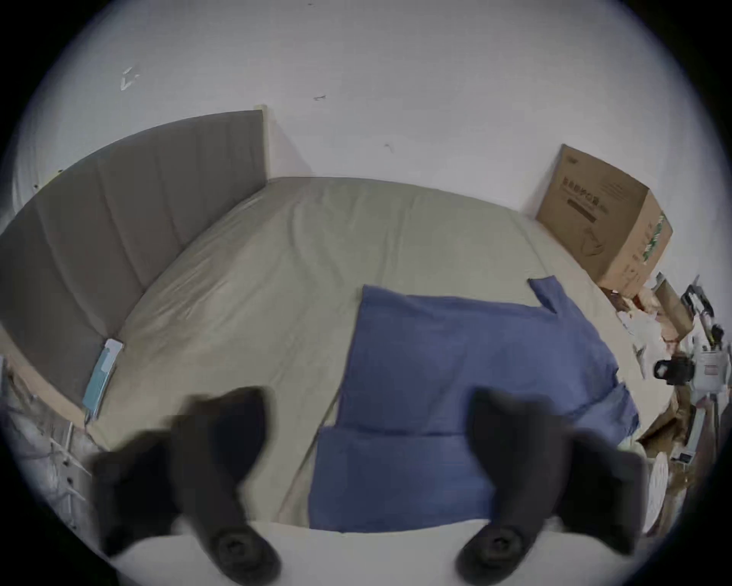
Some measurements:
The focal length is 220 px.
[INFO] the spot at pixel column 360, row 394 depth from viewpoint: 0.259 m
[INFO] 3D dist the spot at pixel column 277, row 167 to the spot at pixel column 448, row 423: 1.182 m
[INFO] the spot at pixel column 274, row 447 observed depth: 0.196 m
[INFO] the spot at pixel column 434, row 240 depth (from camera): 0.560 m
[INFO] the spot at pixel column 249, row 246 camera distance: 0.468 m
